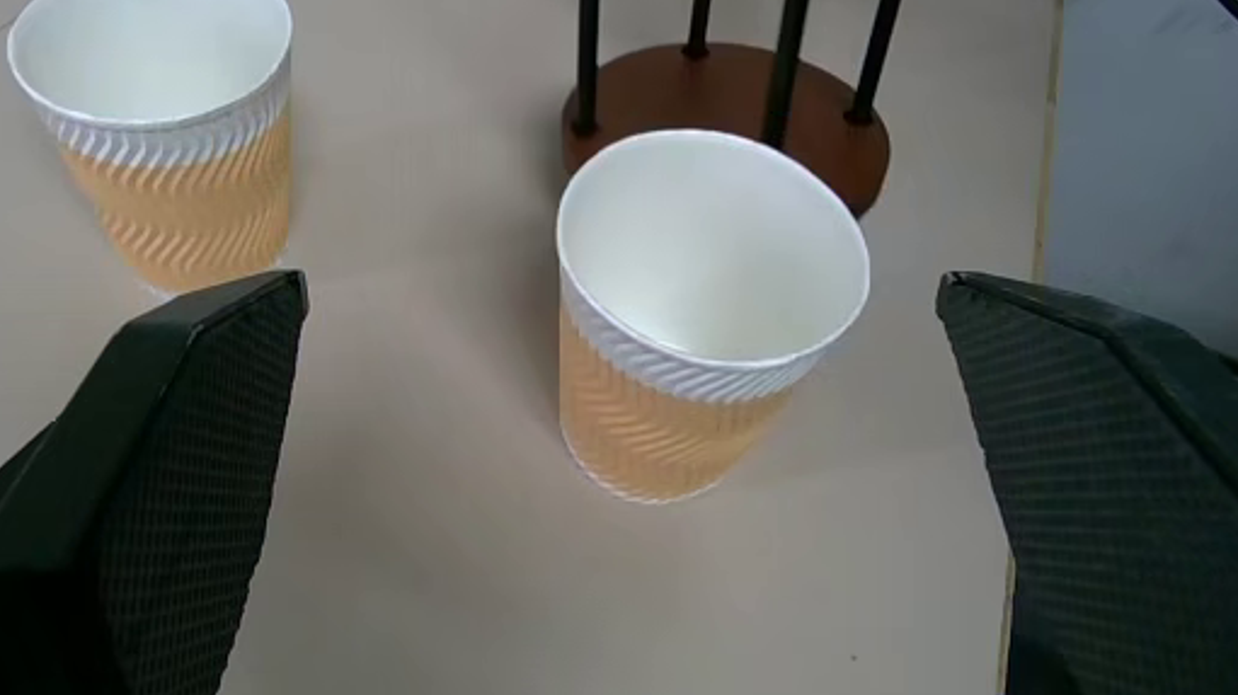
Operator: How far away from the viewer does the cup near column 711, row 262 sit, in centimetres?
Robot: 25.5 centimetres
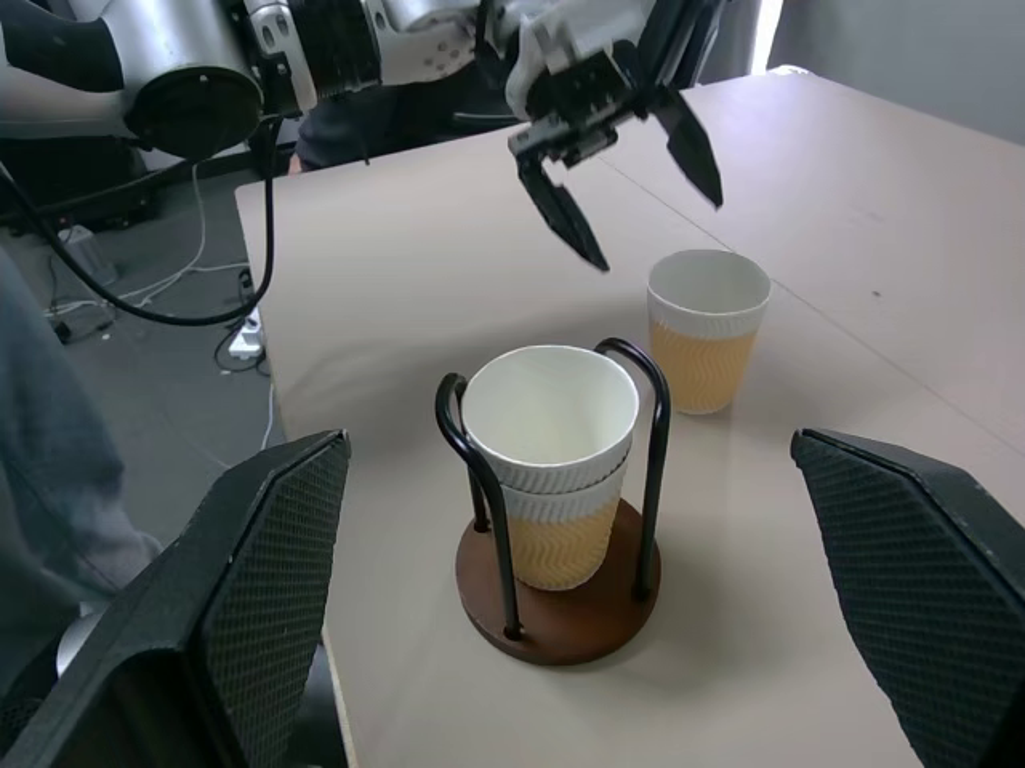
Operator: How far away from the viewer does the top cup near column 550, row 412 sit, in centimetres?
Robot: 29.1 centimetres
